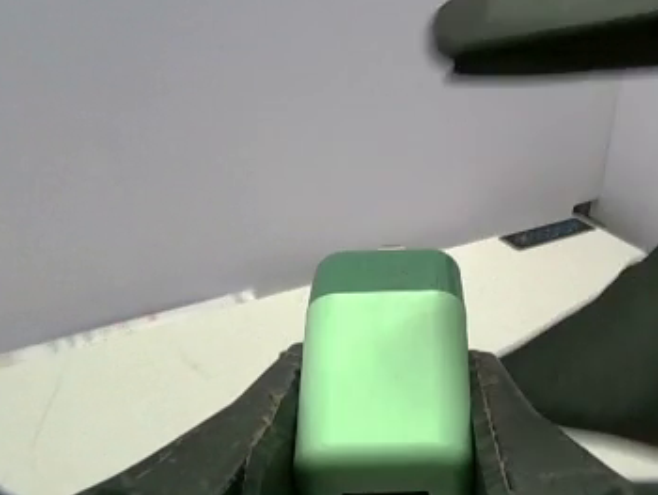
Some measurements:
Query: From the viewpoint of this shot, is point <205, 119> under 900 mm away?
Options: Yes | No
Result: Yes
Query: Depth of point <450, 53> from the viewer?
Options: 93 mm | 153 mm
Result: 93 mm
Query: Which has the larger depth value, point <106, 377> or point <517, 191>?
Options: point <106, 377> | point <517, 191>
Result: point <517, 191>
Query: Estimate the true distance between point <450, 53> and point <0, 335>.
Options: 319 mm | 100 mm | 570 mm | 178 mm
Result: 570 mm
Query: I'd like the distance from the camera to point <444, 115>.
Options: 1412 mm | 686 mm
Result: 686 mm
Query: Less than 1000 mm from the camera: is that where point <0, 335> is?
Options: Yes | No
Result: Yes
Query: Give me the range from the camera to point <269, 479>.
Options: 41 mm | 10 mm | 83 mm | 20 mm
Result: 83 mm
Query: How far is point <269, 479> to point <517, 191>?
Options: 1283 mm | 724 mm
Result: 724 mm
